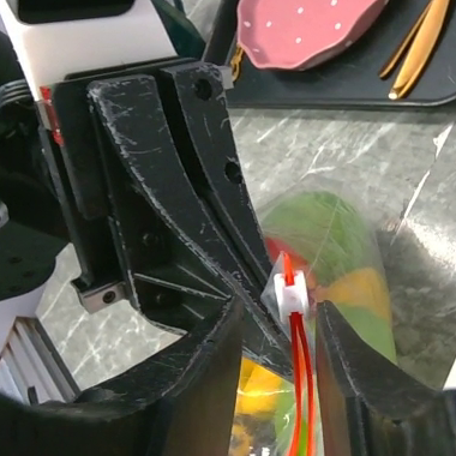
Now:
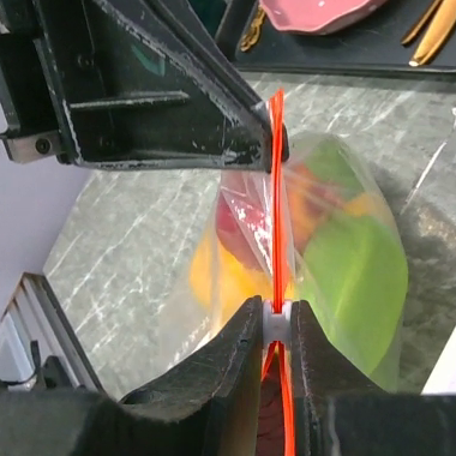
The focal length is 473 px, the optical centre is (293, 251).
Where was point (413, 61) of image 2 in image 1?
[392, 93]
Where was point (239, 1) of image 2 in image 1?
[217, 40]
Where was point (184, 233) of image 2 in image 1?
hidden
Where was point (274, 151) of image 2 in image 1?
moved
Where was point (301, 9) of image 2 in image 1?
[279, 46]
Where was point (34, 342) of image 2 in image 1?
[31, 388]
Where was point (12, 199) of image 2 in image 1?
hidden
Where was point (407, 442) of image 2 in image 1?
on the gripper
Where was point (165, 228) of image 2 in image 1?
hidden
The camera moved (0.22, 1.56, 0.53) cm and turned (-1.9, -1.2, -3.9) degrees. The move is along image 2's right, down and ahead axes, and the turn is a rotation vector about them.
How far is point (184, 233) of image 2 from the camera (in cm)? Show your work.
In image 1: hidden, so can't triangulate
Estimated depth: about 51.0 cm
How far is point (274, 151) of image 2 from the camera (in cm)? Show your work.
In image 1: it moved, so can't triangulate
Estimated depth: about 15.4 cm
